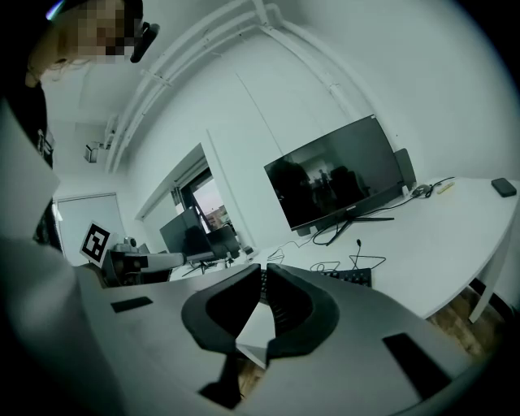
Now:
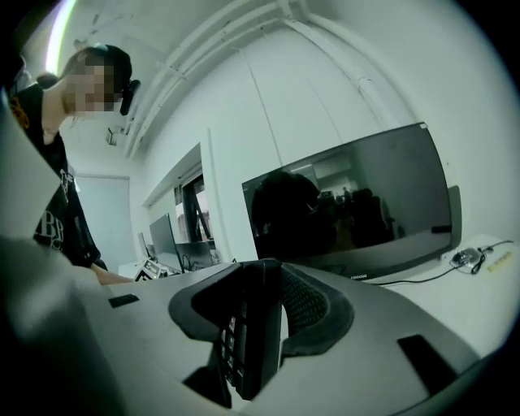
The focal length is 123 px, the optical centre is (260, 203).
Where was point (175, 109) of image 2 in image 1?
[158, 115]
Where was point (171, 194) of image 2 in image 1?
[169, 198]
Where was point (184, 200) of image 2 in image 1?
[183, 201]
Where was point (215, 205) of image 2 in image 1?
[229, 195]
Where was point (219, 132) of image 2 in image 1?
[219, 132]
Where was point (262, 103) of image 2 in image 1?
[255, 106]
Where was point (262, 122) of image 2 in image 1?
[258, 121]
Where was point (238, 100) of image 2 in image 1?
[232, 103]
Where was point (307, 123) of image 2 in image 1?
[295, 120]
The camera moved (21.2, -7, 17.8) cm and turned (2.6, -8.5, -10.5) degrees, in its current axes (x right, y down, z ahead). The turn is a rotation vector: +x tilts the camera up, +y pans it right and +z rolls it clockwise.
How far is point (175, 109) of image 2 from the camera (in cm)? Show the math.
Match in image 1: (158, 115)
Lens distortion: too large to triangulate
Depth ≈ 132.5 cm
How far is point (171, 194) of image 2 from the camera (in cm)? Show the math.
Match in image 1: (169, 198)
Lens distortion: too large to triangulate
Depth ≈ 150.2 cm
